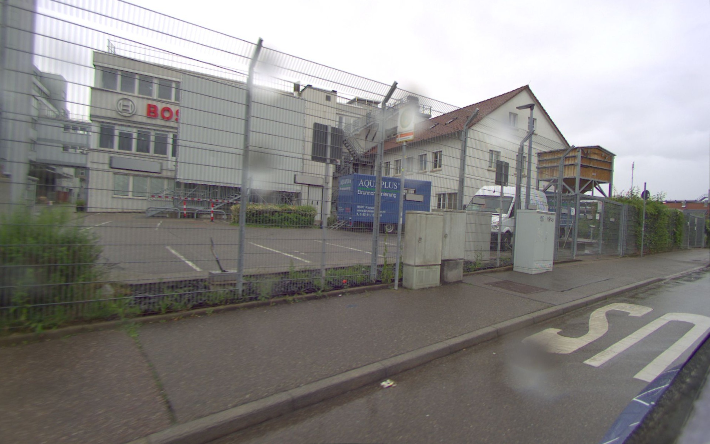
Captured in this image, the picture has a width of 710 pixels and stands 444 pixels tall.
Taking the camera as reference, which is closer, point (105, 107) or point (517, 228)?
point (105, 107)

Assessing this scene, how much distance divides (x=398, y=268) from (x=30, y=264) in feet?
16.5

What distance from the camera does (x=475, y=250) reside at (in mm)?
9389

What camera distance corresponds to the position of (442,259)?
23.4 feet

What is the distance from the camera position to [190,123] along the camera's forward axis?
4627mm

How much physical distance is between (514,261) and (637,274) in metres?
3.27

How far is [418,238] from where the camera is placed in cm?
672

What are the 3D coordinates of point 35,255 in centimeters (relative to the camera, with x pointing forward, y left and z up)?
(399, 342, -39)

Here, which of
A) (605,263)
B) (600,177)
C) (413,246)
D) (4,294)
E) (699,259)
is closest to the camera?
(4,294)

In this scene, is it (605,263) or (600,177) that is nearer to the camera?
(605,263)

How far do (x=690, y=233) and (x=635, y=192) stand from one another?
10331 millimetres

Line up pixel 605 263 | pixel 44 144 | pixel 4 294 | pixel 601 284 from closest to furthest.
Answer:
pixel 4 294, pixel 601 284, pixel 605 263, pixel 44 144

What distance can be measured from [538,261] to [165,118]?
8628mm

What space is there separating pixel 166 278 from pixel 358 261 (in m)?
3.91

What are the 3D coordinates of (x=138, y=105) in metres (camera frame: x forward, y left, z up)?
(4.30, 2.49, 1.26)

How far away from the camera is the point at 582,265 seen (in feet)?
35.5

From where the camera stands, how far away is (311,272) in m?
6.47

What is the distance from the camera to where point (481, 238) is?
9549 mm

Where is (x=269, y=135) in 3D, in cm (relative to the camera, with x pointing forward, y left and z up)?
(528, 116, 114)

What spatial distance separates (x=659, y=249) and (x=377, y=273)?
18.5 metres

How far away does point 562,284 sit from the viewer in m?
7.75

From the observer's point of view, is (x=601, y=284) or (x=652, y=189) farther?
(x=652, y=189)

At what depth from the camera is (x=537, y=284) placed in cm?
778
